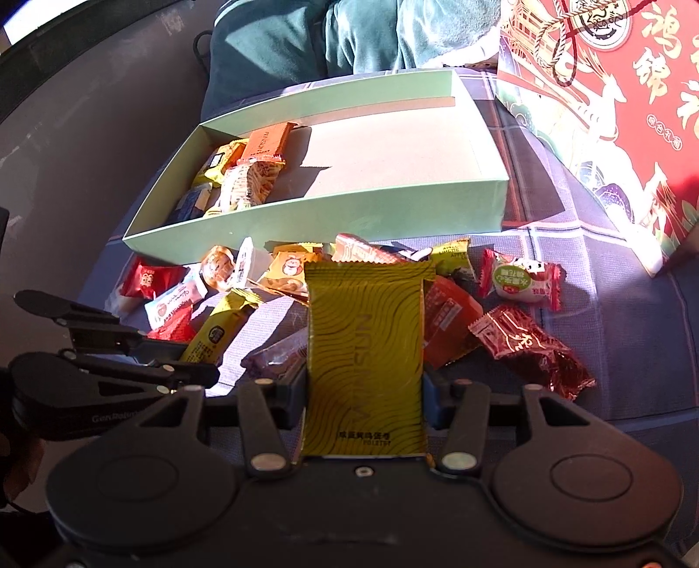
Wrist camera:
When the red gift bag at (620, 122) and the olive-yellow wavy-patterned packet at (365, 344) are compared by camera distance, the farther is the red gift bag.
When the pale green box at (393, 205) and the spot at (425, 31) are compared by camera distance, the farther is the spot at (425, 31).
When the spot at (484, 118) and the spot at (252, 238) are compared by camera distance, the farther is the spot at (484, 118).
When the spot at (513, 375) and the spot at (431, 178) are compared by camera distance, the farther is the spot at (431, 178).
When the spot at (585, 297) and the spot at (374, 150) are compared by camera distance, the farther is the spot at (374, 150).
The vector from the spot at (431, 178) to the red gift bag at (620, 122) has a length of 19.8 cm.
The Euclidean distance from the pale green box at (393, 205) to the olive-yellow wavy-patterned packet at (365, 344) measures 14.3 cm.
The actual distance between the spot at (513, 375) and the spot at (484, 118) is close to 33.0 cm.
